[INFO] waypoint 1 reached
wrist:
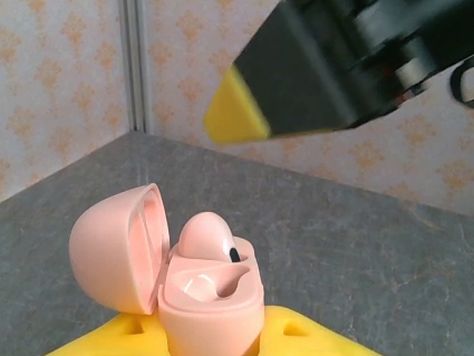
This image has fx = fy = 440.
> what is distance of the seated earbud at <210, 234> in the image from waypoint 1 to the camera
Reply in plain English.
The picture puts the seated earbud at <210, 234> in the image from waypoint 1 at a depth of 0.098 m.
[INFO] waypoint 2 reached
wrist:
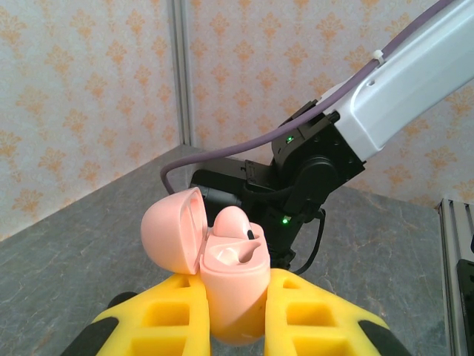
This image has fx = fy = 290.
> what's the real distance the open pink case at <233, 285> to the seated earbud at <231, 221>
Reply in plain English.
Straight-line distance, the open pink case at <233, 285> to the seated earbud at <231, 221>: 0.028 m.
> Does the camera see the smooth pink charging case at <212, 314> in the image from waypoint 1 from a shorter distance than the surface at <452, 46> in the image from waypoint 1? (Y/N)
Y
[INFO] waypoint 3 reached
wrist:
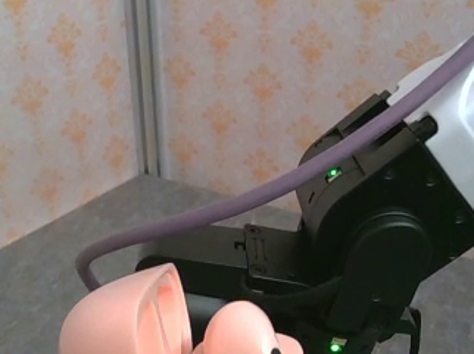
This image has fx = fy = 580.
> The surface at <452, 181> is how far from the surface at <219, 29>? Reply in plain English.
The straight-line distance between the surface at <219, 29> and the surface at <452, 181> is 0.655 m.
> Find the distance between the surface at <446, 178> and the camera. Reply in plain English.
The distance from the camera to the surface at <446, 178> comes out to 0.226 m.
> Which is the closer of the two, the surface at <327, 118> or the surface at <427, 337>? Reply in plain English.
For the surface at <327, 118> versus the surface at <427, 337>, closer to the camera is the surface at <427, 337>.
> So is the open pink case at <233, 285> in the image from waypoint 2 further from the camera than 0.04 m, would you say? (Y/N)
Y
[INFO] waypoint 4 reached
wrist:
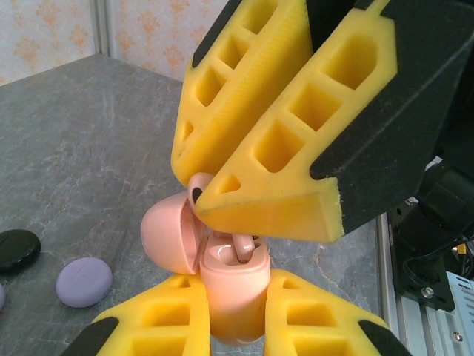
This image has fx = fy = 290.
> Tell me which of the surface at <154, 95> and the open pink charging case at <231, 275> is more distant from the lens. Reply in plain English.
Of the surface at <154, 95> and the open pink charging case at <231, 275>, the camera is farther from the surface at <154, 95>.
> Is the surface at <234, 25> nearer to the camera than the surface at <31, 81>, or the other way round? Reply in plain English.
In this photo, of the surface at <31, 81> and the surface at <234, 25>, the one closer to the camera is the surface at <234, 25>.
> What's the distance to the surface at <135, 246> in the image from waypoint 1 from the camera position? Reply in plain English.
Along the camera's viewing axis, the surface at <135, 246> in the image from waypoint 1 is 0.085 m out.
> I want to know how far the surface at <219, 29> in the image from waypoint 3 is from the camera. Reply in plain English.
Looking through the camera, the surface at <219, 29> in the image from waypoint 3 is about 0.841 m away.
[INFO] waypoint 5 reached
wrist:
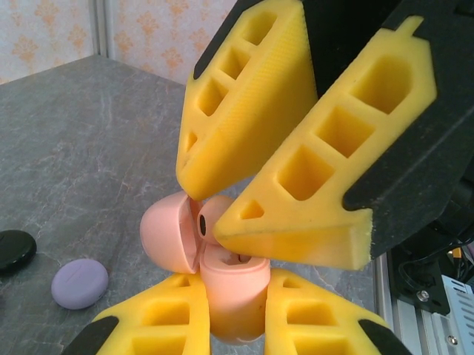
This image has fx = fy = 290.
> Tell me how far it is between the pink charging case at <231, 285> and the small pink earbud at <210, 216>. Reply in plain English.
As the crow flies, the pink charging case at <231, 285> to the small pink earbud at <210, 216> is 0.020 m.
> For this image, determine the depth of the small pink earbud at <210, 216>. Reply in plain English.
The small pink earbud at <210, 216> has a depth from the camera of 0.083 m.
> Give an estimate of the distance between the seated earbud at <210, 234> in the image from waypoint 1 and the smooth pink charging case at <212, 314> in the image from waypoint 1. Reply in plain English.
A straight line from the seated earbud at <210, 234> in the image from waypoint 1 to the smooth pink charging case at <212, 314> in the image from waypoint 1 would be 0.022 m long.
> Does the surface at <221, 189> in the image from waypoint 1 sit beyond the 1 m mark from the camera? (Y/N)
N
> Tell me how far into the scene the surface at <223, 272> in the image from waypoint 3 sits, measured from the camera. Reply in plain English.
Measured from the camera, the surface at <223, 272> in the image from waypoint 3 is 0.258 m away.
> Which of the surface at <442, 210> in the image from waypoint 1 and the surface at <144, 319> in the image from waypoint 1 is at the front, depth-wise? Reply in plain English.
Of the surface at <442, 210> in the image from waypoint 1 and the surface at <144, 319> in the image from waypoint 1, the camera is closer to the surface at <144, 319> in the image from waypoint 1.
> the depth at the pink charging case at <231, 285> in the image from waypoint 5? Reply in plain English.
The estimated depth of the pink charging case at <231, 285> in the image from waypoint 5 from the camera is 0.074 m.
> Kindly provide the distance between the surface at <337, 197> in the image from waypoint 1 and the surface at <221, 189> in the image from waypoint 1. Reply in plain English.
Taking depth into account, the surface at <337, 197> in the image from waypoint 1 and the surface at <221, 189> in the image from waypoint 1 are 0.186 m apart.
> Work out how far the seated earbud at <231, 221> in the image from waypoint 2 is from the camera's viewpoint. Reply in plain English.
The range from the camera to the seated earbud at <231, 221> in the image from waypoint 2 is 0.099 m.
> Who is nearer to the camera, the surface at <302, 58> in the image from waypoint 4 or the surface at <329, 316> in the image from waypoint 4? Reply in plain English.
Between the surface at <329, 316> in the image from waypoint 4 and the surface at <302, 58> in the image from waypoint 4, the nearer to the camera turns out to be the surface at <329, 316> in the image from waypoint 4.
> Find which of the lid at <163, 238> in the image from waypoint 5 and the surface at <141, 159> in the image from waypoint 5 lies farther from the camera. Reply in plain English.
Seen from the camera, of the lid at <163, 238> in the image from waypoint 5 and the surface at <141, 159> in the image from waypoint 5 the further one is the surface at <141, 159> in the image from waypoint 5.
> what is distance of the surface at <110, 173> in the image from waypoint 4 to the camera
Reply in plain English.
The distance between the lens and the surface at <110, 173> in the image from waypoint 4 is 0.420 m.
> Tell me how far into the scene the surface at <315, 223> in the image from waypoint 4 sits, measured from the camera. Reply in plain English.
The picture puts the surface at <315, 223> in the image from waypoint 4 at a depth of 0.071 m.
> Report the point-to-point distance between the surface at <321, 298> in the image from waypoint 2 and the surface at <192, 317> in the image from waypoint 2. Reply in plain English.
In the real scene, the surface at <321, 298> in the image from waypoint 2 and the surface at <192, 317> in the image from waypoint 2 are separated by 0.031 m, point to point.
